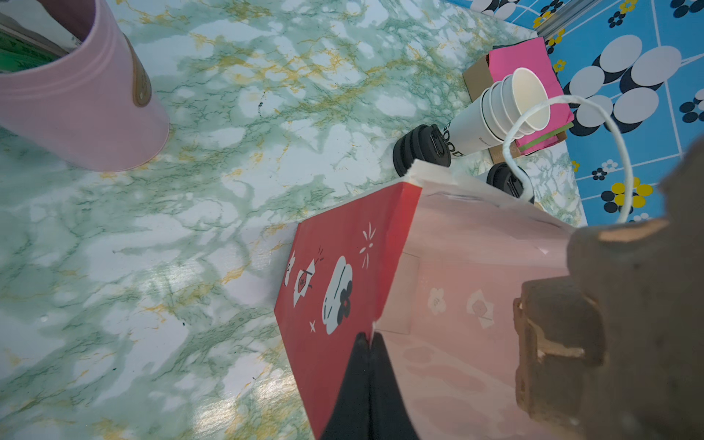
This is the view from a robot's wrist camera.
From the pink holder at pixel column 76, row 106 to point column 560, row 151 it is 88 centimeters.
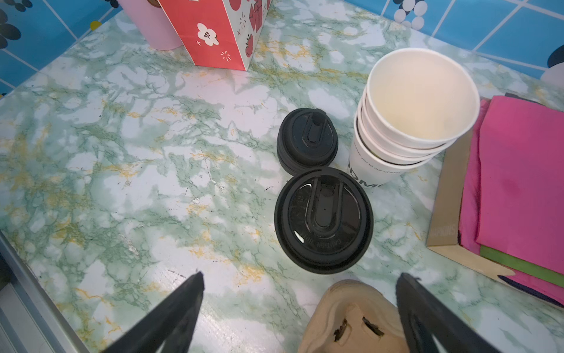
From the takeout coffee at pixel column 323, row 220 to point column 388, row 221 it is 16 centimeters.
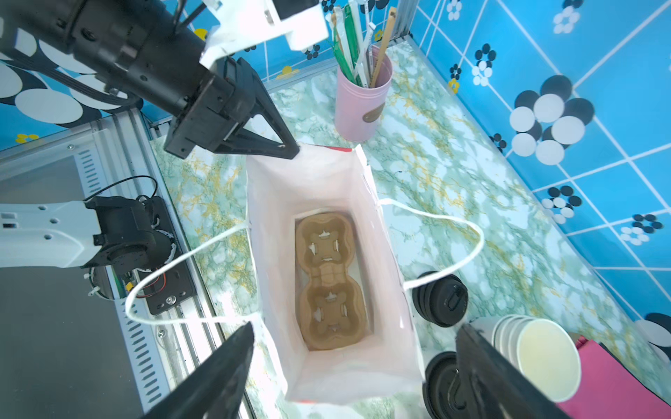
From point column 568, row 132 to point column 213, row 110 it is 63 centimeters.
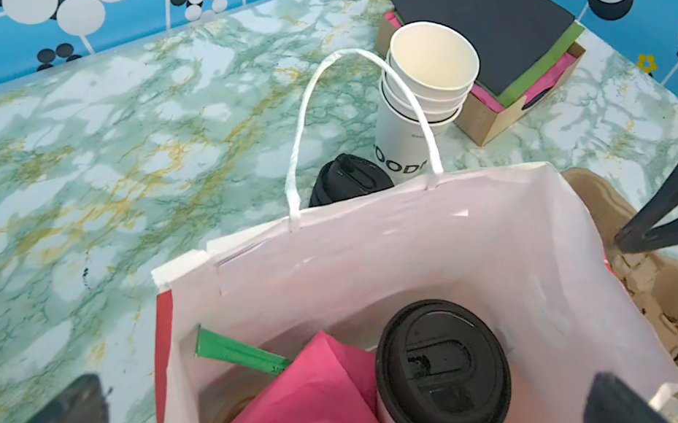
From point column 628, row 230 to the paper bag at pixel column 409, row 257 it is 13 centimeters.
